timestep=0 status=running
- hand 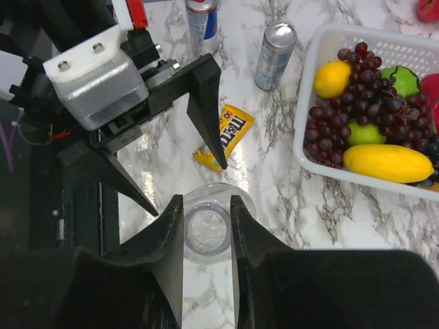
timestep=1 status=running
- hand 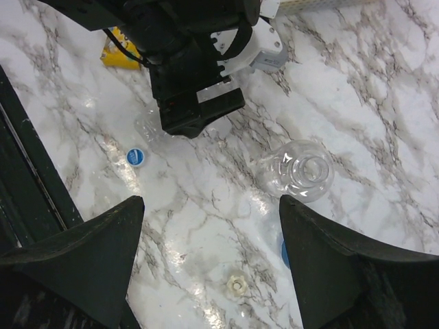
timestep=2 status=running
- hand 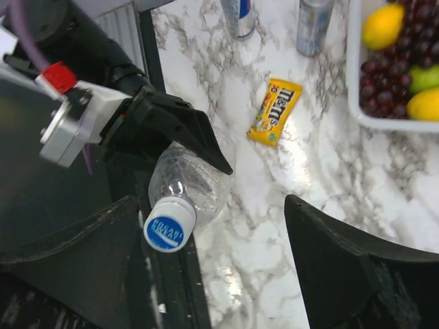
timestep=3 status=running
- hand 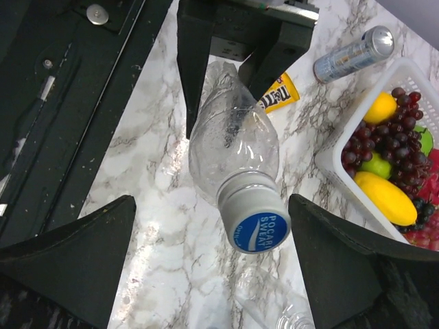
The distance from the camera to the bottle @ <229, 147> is 156 millimetres.
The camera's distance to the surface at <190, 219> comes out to 438 millimetres.
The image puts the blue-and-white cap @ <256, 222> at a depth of 118 millimetres.
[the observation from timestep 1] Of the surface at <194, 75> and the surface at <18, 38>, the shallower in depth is the surface at <194, 75>.
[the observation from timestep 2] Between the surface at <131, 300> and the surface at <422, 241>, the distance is 524 millimetres.
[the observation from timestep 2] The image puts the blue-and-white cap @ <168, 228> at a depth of 168 millimetres.
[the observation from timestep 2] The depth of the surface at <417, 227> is 432 millimetres.
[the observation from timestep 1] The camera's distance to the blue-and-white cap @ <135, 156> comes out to 405 millimetres.
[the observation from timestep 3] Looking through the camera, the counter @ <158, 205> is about 420 millimetres away.
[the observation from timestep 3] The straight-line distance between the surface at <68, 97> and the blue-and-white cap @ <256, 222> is 372 millimetres.
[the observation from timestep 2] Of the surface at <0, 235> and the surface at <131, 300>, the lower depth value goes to the surface at <131, 300>.
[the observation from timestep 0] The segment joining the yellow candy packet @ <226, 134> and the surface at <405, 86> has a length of 310 millimetres.
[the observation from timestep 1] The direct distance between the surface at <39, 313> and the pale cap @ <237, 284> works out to 380 millimetres.
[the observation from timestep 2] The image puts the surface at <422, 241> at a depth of 428 millimetres.
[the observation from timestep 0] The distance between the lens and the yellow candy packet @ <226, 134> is 494 millimetres.
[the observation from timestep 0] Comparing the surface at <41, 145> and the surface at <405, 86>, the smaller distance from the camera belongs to the surface at <405, 86>.
